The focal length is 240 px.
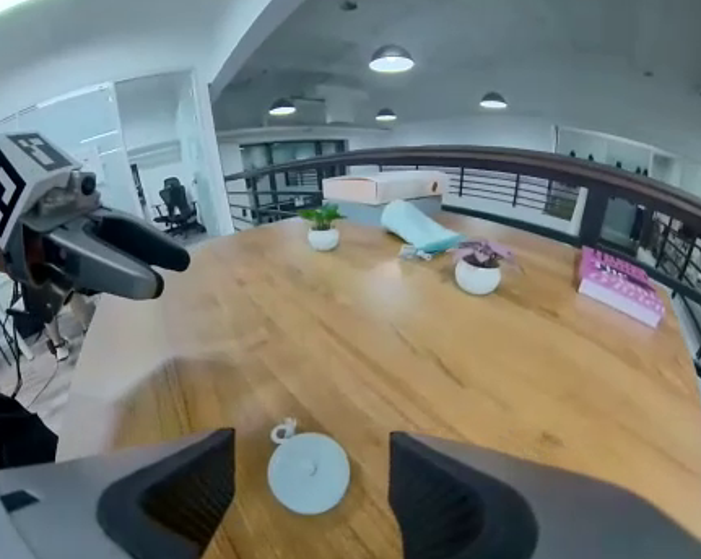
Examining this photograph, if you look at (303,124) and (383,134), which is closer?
(303,124)

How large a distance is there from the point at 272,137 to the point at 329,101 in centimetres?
158.3

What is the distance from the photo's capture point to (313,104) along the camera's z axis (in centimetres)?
478.8

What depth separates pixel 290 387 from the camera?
19.2 centimetres

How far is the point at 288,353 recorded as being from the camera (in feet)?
0.757

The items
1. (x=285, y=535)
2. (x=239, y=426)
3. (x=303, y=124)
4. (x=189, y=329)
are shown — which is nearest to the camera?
(x=285, y=535)

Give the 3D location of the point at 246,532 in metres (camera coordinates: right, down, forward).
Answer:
(-0.055, 0.144, 0.088)

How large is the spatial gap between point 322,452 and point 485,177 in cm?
711.8

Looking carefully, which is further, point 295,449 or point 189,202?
point 189,202

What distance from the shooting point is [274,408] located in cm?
17.2

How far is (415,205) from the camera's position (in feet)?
2.317

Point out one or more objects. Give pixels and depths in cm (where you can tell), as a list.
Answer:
- flat pink book (625,285)
- small round plastic tape measure (308,470): 12.0 cm

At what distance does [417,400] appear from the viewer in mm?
182

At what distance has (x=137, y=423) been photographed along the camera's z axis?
0.140 m

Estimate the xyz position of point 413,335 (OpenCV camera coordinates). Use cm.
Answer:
(6.9, 5.9, 25.6)

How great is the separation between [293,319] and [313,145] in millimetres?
7308

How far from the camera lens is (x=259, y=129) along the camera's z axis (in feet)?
16.017

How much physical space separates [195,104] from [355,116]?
455.3cm
